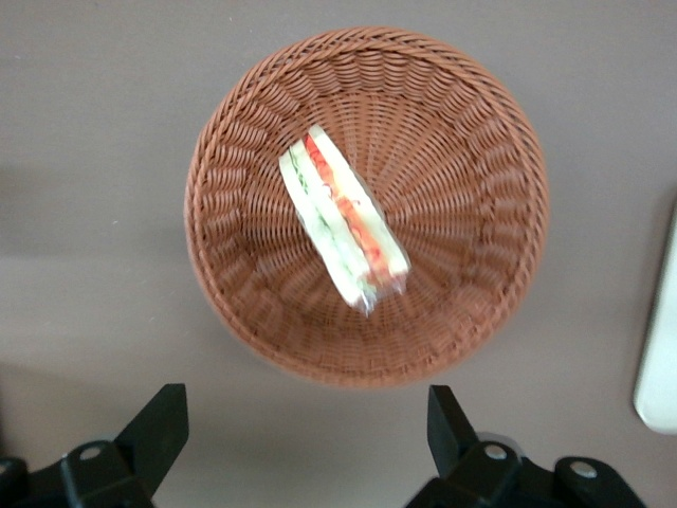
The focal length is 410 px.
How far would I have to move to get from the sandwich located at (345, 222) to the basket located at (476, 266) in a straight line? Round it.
That's roughly 15 centimetres.
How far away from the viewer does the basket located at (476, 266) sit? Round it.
Its depth is about 37 centimetres.
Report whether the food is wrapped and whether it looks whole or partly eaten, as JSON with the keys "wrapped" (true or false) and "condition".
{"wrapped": true, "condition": "whole"}
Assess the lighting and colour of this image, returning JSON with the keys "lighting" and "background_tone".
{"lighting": "soft, with diffuse shadows", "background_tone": "grey"}
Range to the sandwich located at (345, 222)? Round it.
29 centimetres or so.
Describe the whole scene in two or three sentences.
A wrapped sandwich lies in a round, reddish-brown woven basket on a plain grey surface. Two black gripper fingers reach in from the bottom of the view, and part of a pale, round-cornered object shows at the right edge.
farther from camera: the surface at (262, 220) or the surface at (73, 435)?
the surface at (73, 435)
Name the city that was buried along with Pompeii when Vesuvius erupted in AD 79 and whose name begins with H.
The city was Herculaneum.
